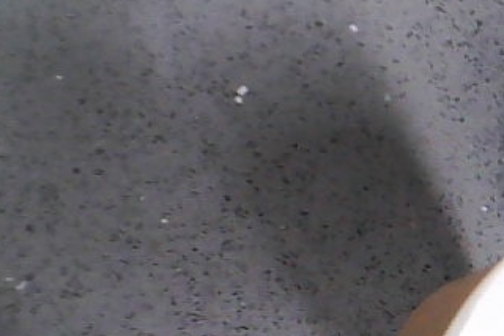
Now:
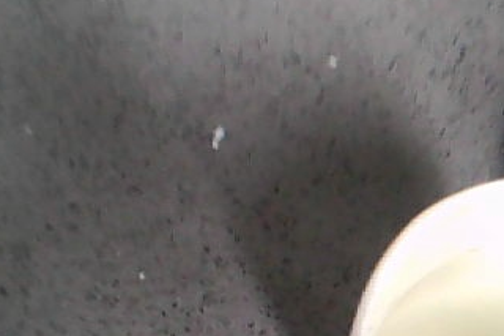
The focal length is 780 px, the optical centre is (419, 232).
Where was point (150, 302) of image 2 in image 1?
[171, 245]
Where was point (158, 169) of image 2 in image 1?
[183, 121]
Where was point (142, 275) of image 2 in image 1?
[165, 219]
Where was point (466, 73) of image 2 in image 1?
[482, 45]
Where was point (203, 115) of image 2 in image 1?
[228, 73]
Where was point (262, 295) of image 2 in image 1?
[279, 245]
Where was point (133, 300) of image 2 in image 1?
[155, 243]
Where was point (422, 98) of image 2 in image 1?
[439, 66]
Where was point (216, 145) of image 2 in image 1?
[240, 101]
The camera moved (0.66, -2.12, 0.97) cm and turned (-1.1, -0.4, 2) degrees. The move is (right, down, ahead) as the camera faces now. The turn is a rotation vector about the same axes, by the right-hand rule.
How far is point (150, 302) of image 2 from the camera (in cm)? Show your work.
Same point in image 1: (171, 245)
Lens distortion: small
Corrected for the turn = (171, 245) rotated by (1.1, 0.4, -2) degrees = (177, 239)
Parallax in y = 239 − 302 = -63 px
Pixels from centre = 239 − 232 = 7 px
Depth = (focal length × move down − pixels from centre × move ahead) / parallax = (780 × (-2.12) − 7 × 0.97) / (-63) = (-1653.6 − 6.79) / (-63) = -1660.39 / (-63) = 26.4 cm
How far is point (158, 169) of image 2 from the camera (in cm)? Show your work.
Same point in image 1: (183, 121)
Lens distortion: small
Corrected for the turn = (183, 121) rotated by (1.1, 0.4, -2) degrees = (184, 114)
Parallax in y = 114 − 169 = -55 px
Pixels from centre = 114 − 232 = -118 px
Depth = (focal length × move down − pixels from centre × move ahead) / parallax = (780 × (-2.12) − (-118) × 0.97) / (-55) = (-1653.6 − (-114.46)) / (-55) = -1539.14 / (-55) = 28.0 cm
